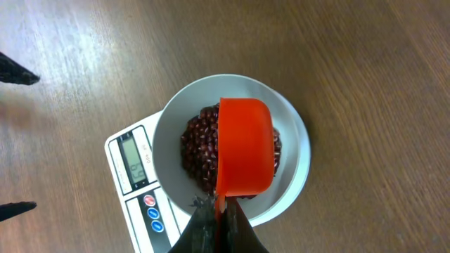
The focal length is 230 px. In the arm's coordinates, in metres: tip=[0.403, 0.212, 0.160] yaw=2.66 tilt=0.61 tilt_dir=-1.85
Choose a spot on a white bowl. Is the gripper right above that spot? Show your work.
White bowl: pixel (295, 151)
Spot straight below the gripper: (243, 182)
Error right in the picture: about 0.045 m
Error up in the picture: about 0.029 m
Picture right, in the arm's axes = (cos(yaw), sin(yaw)) = (cos(2.66), sin(2.66)) = (-0.886, 0.463)
Picture up, in the arm's axes = (-sin(yaw), cos(yaw)) = (-0.463, -0.886)
Move = error right * picture right + error up * picture up = 0.045 * (-0.886, 0.463) + 0.029 * (-0.463, -0.886) = (-0.053, -0.005) m
New position = tip + move = (0.403, 0.212) + (-0.053, -0.005) = (0.350, 0.207) m
Length of the move = sqrt((-0.053)^2 + (-0.005)^2) = 0.053 m
Lined up (within 0.02 m)? 0.053 >= 0.02, so no
